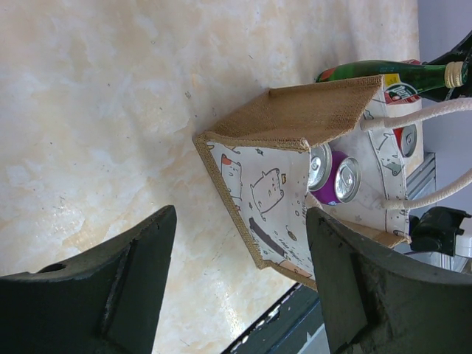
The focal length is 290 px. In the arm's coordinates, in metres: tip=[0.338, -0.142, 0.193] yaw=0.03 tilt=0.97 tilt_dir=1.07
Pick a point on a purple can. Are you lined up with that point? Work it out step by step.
Purple can: pixel (341, 186)
Going straight down, the gripper lands at: (139, 185)
Error right in the image: about 0.193 m
Error up in the image: about -0.005 m
Image right, in the arm's axes = (cos(yaw), sin(yaw)) = (cos(0.03), sin(0.03)) = (1.000, 0.030)
Image up, in the arm's axes = (-sin(yaw), cos(yaw)) = (-0.030, 1.000)
Move = error right * image right + error up * image up = 0.193 * (1.000, 0.030) + (-0.005) * (-0.030, 1.000) = (0.193, 0.001) m
New position = tip + move = (0.338, -0.142) + (0.193, 0.001) = (0.531, -0.141) m
Length of the move = sqrt(0.193^2 + 0.001^2) = 0.193 m
Lined up (within 0.02 m)? 0.193 >= 0.02, so no
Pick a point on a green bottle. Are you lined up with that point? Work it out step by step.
Green bottle: pixel (407, 79)
Going straight down, the gripper lands at: (139, 185)
Error right in the image: about 0.295 m
Error up in the image: about 0.124 m
Image right, in the arm's axes = (cos(yaw), sin(yaw)) = (cos(0.03), sin(0.03)) = (1.000, 0.030)
Image up, in the arm's axes = (-sin(yaw), cos(yaw)) = (-0.030, 1.000)
Move = error right * image right + error up * image up = 0.295 * (1.000, 0.030) + 0.124 * (-0.030, 1.000) = (0.291, 0.133) m
New position = tip + move = (0.338, -0.142) + (0.291, 0.133) = (0.629, -0.009) m
Length of the move = sqrt(0.291^2 + 0.133^2) = 0.320 m
Lined up (within 0.02 m)? 0.320 >= 0.02, so no
